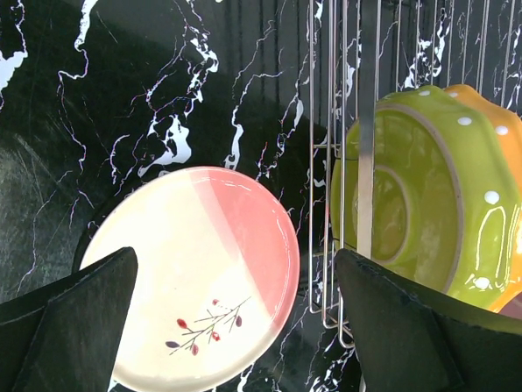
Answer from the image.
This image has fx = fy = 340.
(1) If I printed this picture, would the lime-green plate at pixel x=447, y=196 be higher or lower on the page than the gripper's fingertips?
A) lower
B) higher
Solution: B)
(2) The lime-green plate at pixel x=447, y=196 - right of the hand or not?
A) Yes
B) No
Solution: A)
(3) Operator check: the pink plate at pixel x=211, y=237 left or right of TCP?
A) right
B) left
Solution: B)
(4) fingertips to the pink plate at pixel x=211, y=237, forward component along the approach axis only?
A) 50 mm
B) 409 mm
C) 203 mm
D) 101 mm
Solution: D)
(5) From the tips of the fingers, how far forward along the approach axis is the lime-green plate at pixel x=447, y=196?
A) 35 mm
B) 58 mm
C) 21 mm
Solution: B)
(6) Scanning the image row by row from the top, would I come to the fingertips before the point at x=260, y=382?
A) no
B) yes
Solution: B)
